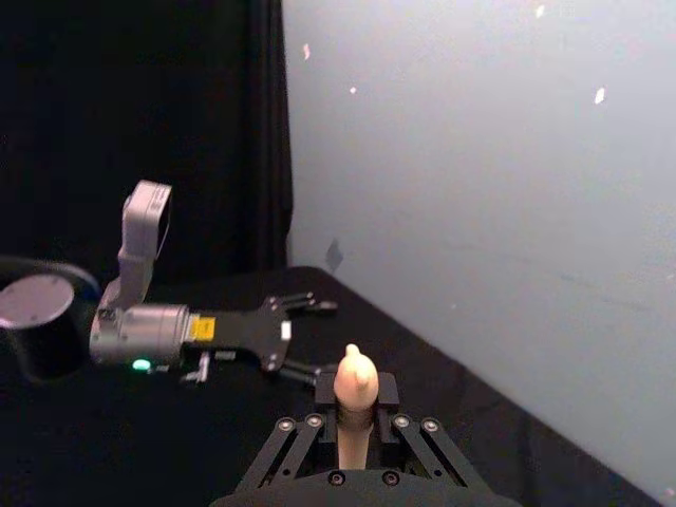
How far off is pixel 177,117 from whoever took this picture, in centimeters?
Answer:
88.3 centimeters
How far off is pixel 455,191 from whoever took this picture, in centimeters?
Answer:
55.8 centimeters
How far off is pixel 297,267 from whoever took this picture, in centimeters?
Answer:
92.2 centimeters
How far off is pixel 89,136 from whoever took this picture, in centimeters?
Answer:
81.8 centimeters
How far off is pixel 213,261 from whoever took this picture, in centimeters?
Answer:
101.0 centimeters
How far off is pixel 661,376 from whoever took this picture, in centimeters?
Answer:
37.5 centimeters
